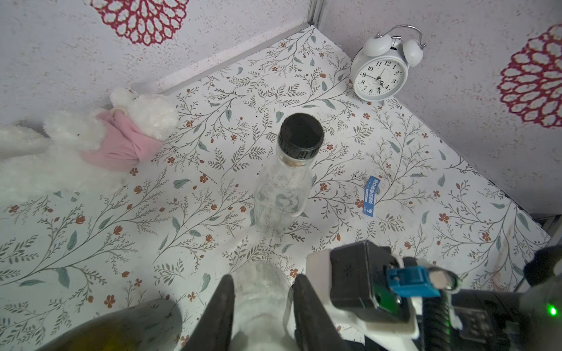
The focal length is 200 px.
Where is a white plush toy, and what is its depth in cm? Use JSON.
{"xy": [96, 145], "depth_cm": 28.2}
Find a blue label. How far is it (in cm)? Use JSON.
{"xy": [373, 180], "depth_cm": 39.6}
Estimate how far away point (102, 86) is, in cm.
41.9
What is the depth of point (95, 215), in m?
0.36
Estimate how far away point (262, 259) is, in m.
0.34
